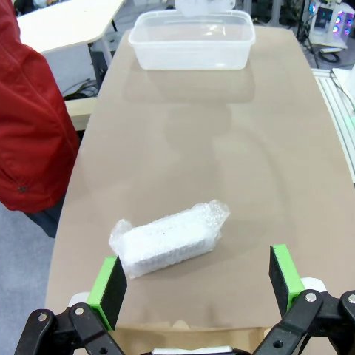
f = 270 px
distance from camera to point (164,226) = 390 millimeters.
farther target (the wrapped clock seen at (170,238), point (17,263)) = Point (17,263).
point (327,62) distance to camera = 2201 millimeters.
